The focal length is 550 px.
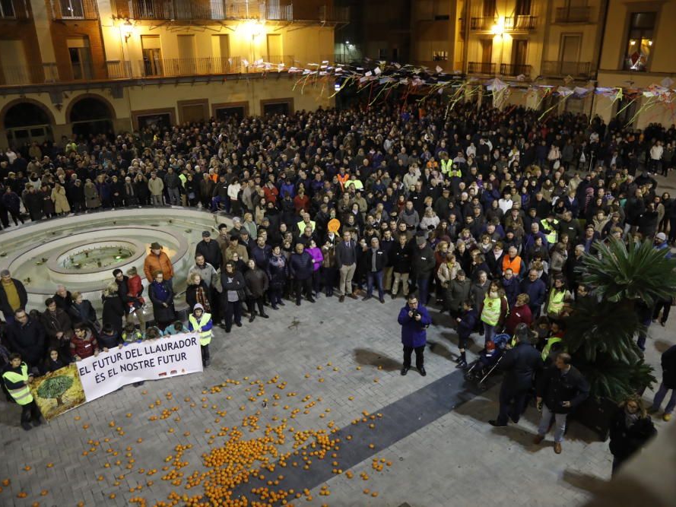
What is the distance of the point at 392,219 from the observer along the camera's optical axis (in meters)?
14.1

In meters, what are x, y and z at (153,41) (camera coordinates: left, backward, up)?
(10.79, -32.21, 12.40)

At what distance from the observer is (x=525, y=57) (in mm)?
36420

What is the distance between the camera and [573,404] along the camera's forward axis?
7.81m

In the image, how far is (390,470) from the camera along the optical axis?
26.7ft

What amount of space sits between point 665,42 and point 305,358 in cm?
2759

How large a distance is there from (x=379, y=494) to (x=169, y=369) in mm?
4776

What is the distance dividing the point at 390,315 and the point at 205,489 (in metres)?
5.98

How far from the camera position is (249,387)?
10184 mm

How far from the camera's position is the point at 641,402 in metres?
6.85

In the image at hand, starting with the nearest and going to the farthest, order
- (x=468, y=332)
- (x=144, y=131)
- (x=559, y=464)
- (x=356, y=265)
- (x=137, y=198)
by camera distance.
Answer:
(x=559, y=464)
(x=468, y=332)
(x=356, y=265)
(x=137, y=198)
(x=144, y=131)

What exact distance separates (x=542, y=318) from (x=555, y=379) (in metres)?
1.66

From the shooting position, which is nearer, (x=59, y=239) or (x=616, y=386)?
(x=616, y=386)

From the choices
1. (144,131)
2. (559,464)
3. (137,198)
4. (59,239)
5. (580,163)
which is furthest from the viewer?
(144,131)

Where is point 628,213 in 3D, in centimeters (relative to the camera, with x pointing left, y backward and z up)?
(-812, -1509, 111)

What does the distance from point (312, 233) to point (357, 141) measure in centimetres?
1223

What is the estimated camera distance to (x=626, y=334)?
26.9 ft

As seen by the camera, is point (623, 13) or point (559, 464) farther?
point (623, 13)

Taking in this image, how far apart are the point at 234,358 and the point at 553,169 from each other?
12.3m

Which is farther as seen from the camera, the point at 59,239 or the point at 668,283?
the point at 59,239

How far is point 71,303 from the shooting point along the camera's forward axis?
1053cm

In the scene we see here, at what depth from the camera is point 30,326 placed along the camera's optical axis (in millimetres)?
9713

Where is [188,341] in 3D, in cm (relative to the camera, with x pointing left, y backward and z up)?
(279, -1031, -165)
